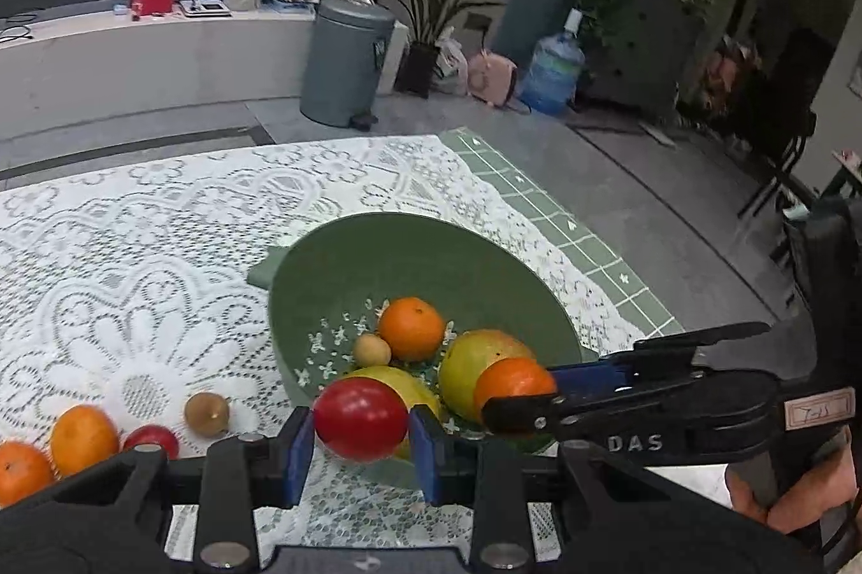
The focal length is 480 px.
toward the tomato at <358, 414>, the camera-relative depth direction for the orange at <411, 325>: closer
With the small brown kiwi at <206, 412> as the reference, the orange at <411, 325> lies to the right in the picture.
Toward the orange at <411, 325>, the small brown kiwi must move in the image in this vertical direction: up.
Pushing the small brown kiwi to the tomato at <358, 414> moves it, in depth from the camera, closer
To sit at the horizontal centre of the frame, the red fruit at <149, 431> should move right.
